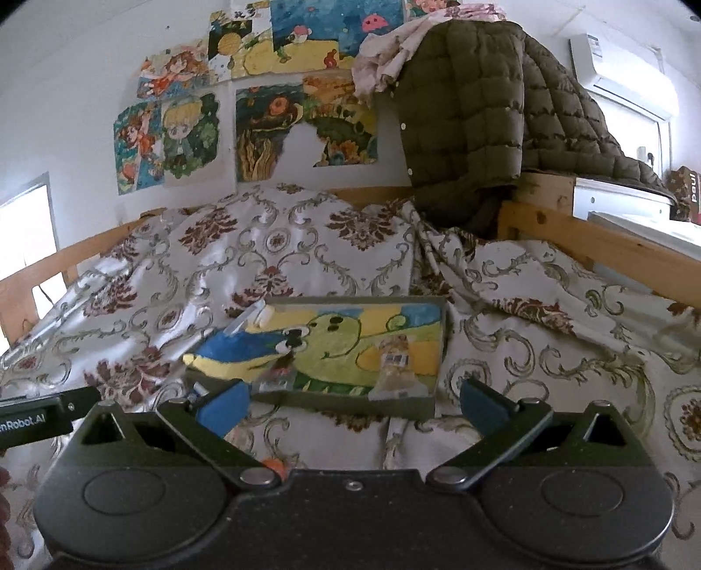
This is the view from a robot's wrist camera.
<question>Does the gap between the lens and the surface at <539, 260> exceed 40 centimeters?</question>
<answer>Yep.</answer>
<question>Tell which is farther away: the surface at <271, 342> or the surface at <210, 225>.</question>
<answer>surface at <210, 225></answer>
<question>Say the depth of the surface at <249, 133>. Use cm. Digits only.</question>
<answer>106.8</answer>
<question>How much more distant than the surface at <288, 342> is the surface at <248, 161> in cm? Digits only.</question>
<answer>56.3</answer>
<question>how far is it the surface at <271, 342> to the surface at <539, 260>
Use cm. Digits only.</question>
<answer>48.1</answer>
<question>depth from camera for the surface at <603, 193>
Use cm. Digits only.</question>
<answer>48.0</answer>
